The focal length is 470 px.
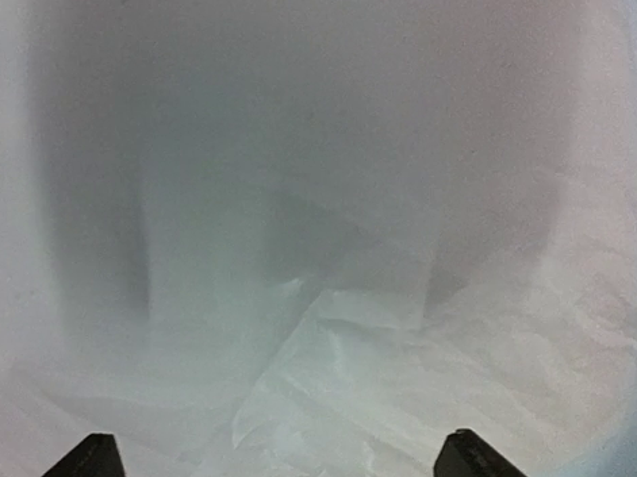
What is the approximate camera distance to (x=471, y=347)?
0.141 m

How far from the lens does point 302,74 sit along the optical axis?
10.0 centimetres

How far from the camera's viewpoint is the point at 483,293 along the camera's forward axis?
13.2 centimetres

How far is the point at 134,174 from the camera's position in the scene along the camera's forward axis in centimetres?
10.6

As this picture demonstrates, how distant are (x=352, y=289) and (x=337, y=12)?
7.1 centimetres

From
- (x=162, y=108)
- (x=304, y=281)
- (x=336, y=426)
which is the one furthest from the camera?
(x=336, y=426)

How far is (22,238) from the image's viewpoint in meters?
0.109

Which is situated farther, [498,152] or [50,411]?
[50,411]

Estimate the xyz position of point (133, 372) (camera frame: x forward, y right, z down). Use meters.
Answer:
(0.132, -0.057, 0.042)

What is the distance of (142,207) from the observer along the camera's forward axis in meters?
0.110

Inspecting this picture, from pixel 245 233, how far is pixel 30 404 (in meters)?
0.105

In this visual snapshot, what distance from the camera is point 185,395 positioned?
0.138 meters

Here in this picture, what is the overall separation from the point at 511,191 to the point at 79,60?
114mm

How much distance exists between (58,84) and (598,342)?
0.189 metres

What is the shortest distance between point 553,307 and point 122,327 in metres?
0.133

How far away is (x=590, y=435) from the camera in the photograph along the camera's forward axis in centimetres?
17.6

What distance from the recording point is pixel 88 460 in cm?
7.6

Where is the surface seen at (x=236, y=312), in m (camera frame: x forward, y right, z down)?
(0.126, -0.023, 0.021)

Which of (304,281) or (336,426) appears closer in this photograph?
(304,281)

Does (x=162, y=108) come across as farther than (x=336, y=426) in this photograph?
No

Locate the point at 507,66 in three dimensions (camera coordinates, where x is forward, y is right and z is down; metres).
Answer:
(0.103, 0.047, -0.042)

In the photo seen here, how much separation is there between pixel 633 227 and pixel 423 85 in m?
0.088

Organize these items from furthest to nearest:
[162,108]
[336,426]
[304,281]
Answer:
[336,426], [304,281], [162,108]
